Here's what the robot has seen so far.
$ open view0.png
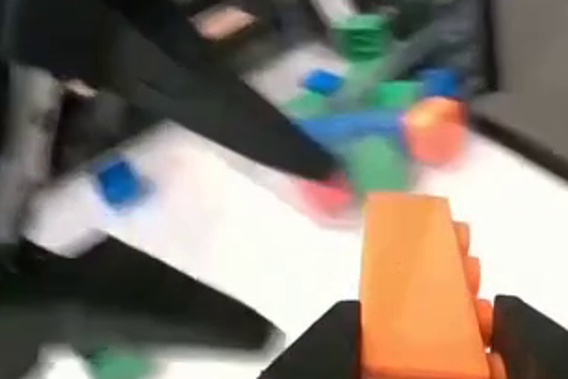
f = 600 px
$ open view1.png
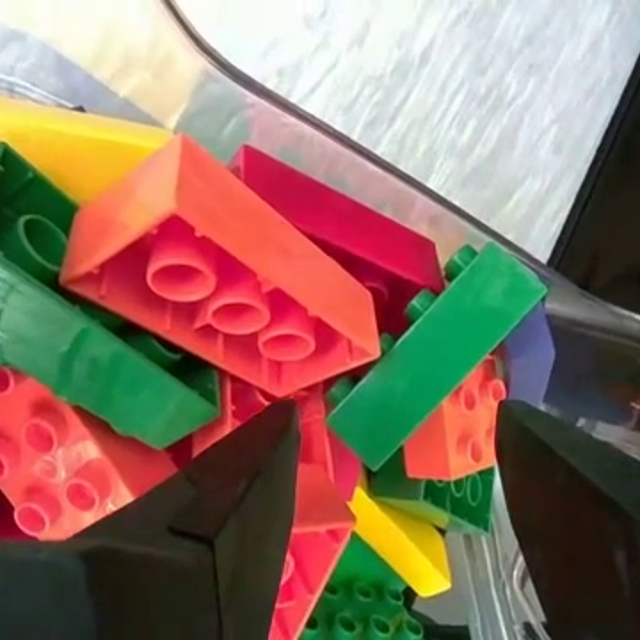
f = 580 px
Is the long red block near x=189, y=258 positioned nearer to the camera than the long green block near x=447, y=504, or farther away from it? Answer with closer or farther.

closer

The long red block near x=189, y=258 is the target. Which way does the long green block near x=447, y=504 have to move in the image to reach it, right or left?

left

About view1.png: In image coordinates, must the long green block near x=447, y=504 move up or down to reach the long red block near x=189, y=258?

up

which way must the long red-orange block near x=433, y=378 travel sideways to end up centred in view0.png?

left

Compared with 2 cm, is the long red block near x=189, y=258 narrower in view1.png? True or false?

false

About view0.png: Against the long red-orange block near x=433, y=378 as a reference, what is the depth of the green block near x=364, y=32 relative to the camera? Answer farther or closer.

farther

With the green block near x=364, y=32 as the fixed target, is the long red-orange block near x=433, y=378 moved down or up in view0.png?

up

